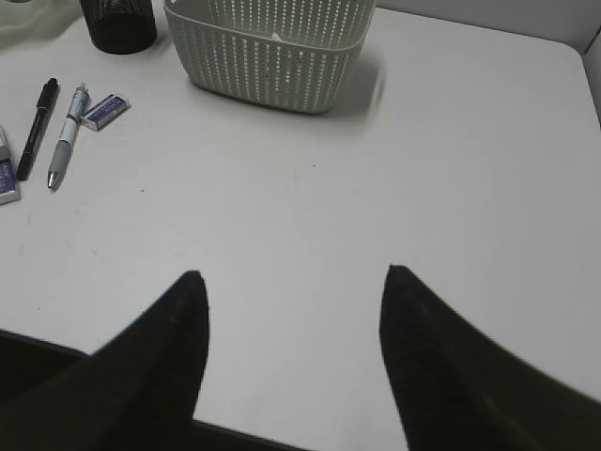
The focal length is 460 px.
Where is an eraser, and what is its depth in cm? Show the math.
Position in the image: (115, 103)
Edges: (86, 125), (124, 97)
Size in the image = √((124 − 86)² + (125 − 97)²) = 47 px
Physical size ≈ 4.9 cm
Depth = focal length × physical size ÷ size in the image = 460 × 4.9 ÷ 47 = 48.0 cm
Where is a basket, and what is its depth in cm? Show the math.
Position in the image: (280, 54)
Edges: (179, 56), (357, 56)
Size in the image = 357 − 179 = 178 px
Physical size ≈ 18.5 cm
Depth = focal length × physical size ÷ size in the image = 460 × 18.5 ÷ 178 = 47.8 cm
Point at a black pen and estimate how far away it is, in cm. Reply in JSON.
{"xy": [51, 88], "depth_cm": 48.4}
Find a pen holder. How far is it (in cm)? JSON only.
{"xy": [122, 27], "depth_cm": 52.8}
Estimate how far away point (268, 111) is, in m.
0.505
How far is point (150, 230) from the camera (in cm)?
39.7
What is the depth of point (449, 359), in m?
0.079
